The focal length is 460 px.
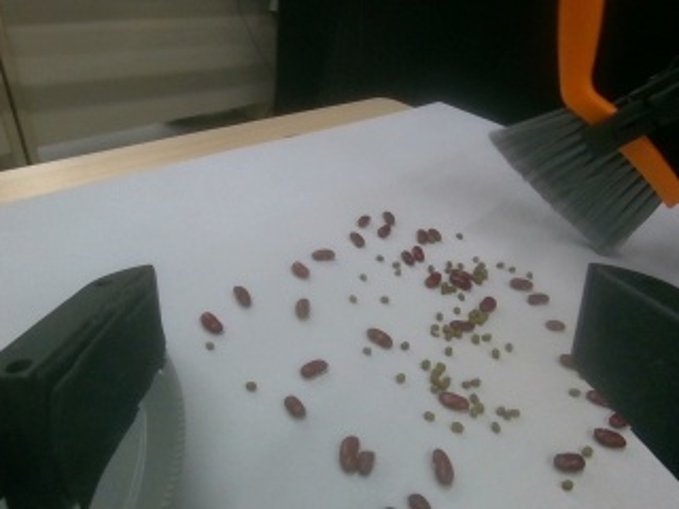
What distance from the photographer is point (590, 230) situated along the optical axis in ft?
1.210

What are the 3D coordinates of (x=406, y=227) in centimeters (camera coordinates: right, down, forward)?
(5.4, -2.2, 37.6)

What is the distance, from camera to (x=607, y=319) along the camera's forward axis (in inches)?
3.39

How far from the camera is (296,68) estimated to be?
153.8 cm

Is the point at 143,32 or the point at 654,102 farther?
the point at 143,32

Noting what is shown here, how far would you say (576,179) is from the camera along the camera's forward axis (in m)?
0.354

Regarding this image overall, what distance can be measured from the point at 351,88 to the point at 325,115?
86.3cm

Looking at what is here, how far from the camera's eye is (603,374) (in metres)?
0.087

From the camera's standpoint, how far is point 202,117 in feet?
5.367

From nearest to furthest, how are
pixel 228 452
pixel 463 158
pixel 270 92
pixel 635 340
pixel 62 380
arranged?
pixel 62 380
pixel 635 340
pixel 228 452
pixel 463 158
pixel 270 92

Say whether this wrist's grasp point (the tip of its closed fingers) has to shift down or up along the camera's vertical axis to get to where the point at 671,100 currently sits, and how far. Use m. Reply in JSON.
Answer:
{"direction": "up", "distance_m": 0.105}

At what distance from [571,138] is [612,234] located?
85 millimetres

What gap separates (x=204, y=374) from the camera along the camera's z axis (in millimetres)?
233

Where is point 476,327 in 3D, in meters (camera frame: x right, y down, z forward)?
(0.084, 0.045, 0.289)

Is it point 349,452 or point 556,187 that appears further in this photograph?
point 556,187

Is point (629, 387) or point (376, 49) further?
point (376, 49)

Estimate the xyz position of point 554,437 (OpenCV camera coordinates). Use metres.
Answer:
(0.106, 0.091, 0.230)

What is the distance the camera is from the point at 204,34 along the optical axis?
146.5 cm

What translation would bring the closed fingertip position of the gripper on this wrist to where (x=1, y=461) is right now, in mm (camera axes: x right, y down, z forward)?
(-48, 18, -58)

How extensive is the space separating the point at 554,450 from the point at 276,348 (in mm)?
147

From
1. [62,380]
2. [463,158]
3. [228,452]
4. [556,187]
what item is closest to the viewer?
[62,380]

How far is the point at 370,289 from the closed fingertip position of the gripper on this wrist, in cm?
19.3

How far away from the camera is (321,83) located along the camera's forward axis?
149.8cm

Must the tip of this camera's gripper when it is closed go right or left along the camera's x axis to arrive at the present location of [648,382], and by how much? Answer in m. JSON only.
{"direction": "right", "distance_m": 0.045}

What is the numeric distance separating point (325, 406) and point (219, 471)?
0.059 metres

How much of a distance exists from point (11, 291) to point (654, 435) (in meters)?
0.306

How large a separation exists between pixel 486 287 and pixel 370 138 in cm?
26.1
